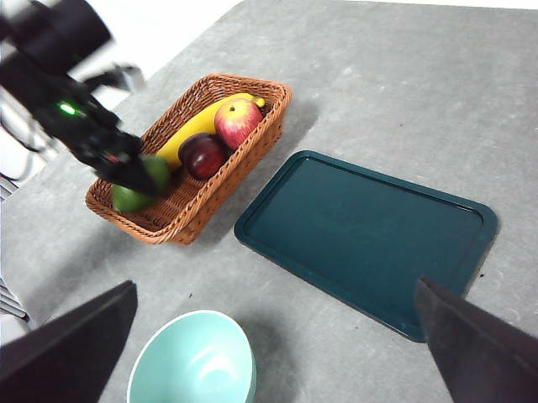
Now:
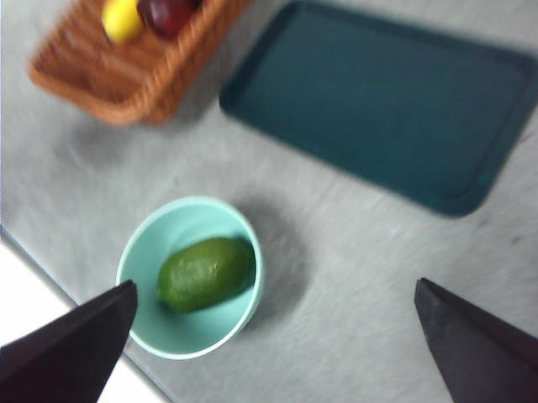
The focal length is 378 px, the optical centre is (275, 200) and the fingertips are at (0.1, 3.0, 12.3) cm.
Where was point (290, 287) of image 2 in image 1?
[278, 400]
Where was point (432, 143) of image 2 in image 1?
[404, 275]
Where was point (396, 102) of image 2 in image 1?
[376, 238]
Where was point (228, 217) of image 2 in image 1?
[230, 329]
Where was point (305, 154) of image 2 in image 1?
[301, 277]
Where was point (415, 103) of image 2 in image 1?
[392, 239]
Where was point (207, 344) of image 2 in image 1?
out of view
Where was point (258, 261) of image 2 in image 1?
[252, 370]
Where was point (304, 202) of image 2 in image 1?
[297, 320]
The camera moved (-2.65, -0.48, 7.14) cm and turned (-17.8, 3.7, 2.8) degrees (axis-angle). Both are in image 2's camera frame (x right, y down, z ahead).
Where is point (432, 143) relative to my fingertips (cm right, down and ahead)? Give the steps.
Same point in image 1: (404, 275)
Lens distortion: small
Corrected for the turn = (404, 275) rotated by (17.8, -3.7, -2.8) degrees = (377, 150)
Shift in x = 377 - 432 = -55 px
Pixels from centre = 377 - 275 = 102 px
Depth = (focal length · move right - pixels from centre · move ahead) / shift = (378 · (-2.65) - 102 · 7.14) / (-55) = (-1001.7 - 728.28) / (-55) = -1729.98 / (-55) = 31.5 cm
Right of the camera = (x - centre x) · depth / focal length = (432 - 275) · 31.5 / 378 = 13.1 cm
Down from the camera = (y - centre y) · depth / focal length = (143 - 200) · 31.5 / 378 = -4.8 cm
From the fingertips = (right, down, depth) - fingertips = (13.1, -4.8, 31.5) - (0.1, 3.0, 12.3) = (13.0, -7.8, 19.2) cm
Is that point where the fingertips would close? no
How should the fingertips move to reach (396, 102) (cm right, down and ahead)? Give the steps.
Same point in image 1: (376, 238)
Lens distortion: small
Corrected for the turn = (376, 238) rotated by (17.8, -3.7, -2.8) degrees = (351, 115)
Shift in x = 351 - 396 = -45 px
Pixels from centre = 351 - 275 = 76 px
Depth = (focal length · move right - pixels from centre · move ahead) / shift = (378 · (-2.65) - 76 · 7.14) / (-45) = (-1001.7 - 542.64) / (-45) = -1544.34 / (-45) = 34.3 cm
Right of the camera ≈ 10.8 cm
Down from the camera ≈ -8.8 cm
From the fingertips = (right, down, depth) - fingertips = (10.8, -8.8, 34.3) - (0.1, 3.0, 12.3) = (10.7, -11.8, 22.0) cm
Is that point where the fingertips would close? no
